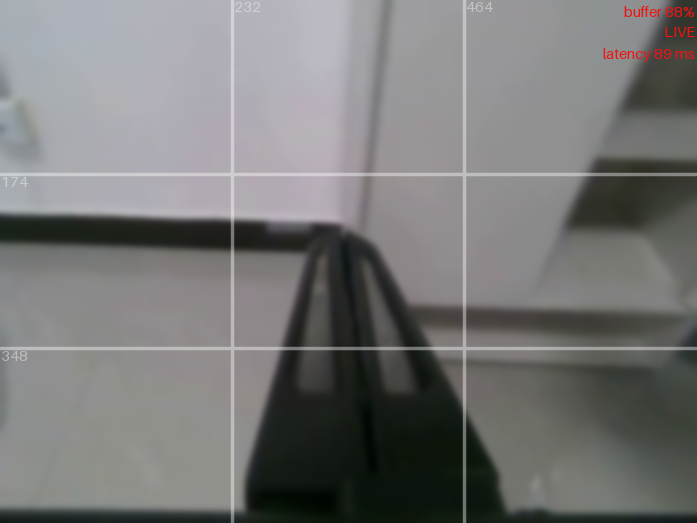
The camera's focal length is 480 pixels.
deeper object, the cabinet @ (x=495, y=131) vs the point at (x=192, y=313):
The point at (x=192, y=313)
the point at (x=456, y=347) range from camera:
85 centimetres
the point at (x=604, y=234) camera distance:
88 centimetres
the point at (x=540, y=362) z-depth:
86 centimetres
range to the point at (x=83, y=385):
73 centimetres
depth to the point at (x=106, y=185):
87 centimetres
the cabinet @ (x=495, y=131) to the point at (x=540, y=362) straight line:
48 centimetres
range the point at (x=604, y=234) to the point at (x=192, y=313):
75 centimetres
